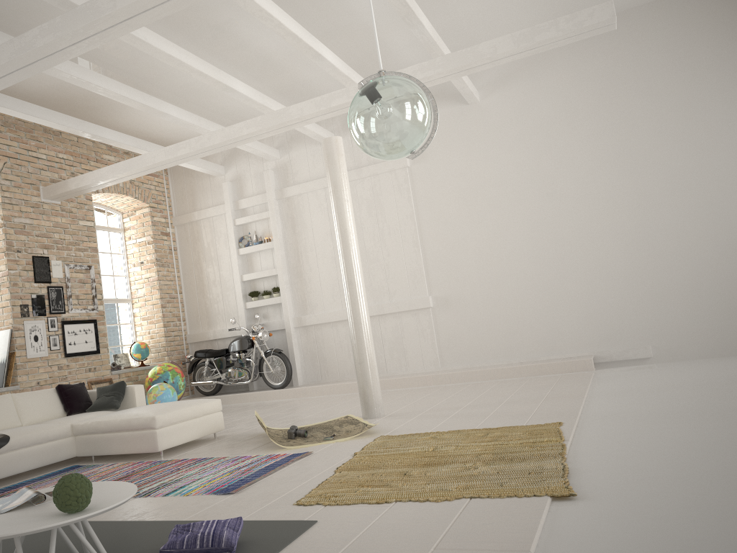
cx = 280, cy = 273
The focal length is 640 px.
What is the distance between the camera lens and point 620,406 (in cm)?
558

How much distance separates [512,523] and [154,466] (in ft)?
11.7

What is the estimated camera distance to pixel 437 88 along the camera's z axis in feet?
32.8

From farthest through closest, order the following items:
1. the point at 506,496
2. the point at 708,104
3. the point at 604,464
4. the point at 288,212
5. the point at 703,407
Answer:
the point at 288,212 > the point at 708,104 > the point at 703,407 > the point at 604,464 > the point at 506,496

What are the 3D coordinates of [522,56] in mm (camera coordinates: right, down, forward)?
(2504, -2233, 6616)

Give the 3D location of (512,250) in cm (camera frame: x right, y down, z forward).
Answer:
(340, -34, 940)

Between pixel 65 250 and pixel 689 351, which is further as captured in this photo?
pixel 65 250

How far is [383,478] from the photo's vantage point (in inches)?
157

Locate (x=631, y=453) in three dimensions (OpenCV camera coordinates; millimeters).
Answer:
(2115, 1087, 3861)

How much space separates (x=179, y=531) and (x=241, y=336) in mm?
7963

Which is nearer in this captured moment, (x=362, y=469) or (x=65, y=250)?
(x=362, y=469)

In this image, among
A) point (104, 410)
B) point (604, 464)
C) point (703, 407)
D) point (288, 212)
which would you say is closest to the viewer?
point (604, 464)

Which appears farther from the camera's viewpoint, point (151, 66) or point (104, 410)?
point (151, 66)

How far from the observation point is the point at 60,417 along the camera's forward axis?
7.06 meters

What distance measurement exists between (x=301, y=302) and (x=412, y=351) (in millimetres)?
2063

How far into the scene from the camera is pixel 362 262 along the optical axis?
34.3 ft

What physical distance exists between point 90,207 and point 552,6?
7302mm

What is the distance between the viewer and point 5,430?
248 inches

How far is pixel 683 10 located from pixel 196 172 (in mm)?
7945

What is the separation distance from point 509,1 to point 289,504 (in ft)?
23.2

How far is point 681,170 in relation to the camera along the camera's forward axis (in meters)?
8.43

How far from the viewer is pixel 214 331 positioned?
38.3ft

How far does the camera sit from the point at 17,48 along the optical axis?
5.19 metres
